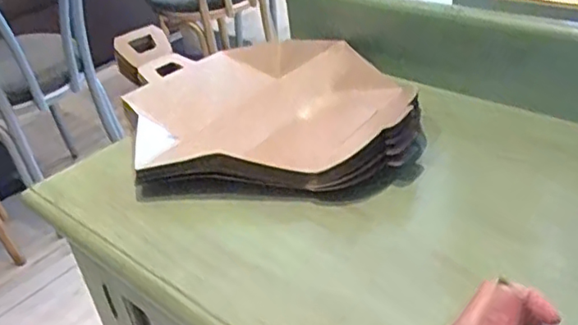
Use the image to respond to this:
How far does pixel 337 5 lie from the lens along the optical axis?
0.764m

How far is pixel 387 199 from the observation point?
560 millimetres

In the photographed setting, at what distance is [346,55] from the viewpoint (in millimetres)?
757

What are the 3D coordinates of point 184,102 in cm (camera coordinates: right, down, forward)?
(-12.6, -7.2, 72.2)

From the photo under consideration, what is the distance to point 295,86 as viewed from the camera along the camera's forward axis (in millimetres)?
753

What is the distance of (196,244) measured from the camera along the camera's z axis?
0.528 metres

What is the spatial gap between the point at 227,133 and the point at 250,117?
4.3 cm

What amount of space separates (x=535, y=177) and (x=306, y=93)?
305 mm

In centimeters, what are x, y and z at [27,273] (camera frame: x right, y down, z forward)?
(-75.9, 32.3, 174.4)

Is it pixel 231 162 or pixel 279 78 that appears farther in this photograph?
pixel 279 78

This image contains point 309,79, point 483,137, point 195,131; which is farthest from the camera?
point 309,79

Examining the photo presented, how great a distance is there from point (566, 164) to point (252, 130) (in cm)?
34.0

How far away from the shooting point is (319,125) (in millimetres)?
696

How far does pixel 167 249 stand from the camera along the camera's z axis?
53.7cm

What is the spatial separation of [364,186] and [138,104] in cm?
29.7

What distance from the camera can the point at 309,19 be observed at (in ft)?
2.623

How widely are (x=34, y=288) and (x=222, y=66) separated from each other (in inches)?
48.17

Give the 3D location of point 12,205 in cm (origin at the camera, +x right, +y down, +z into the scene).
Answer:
(-96.9, 15.1, 210.6)

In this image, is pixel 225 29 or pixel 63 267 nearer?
pixel 63 267

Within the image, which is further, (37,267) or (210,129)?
(37,267)

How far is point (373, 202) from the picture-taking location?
0.558 meters

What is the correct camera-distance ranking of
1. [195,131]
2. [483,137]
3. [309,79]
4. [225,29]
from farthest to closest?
1. [225,29]
2. [309,79]
3. [195,131]
4. [483,137]

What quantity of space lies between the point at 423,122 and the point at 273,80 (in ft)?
0.769
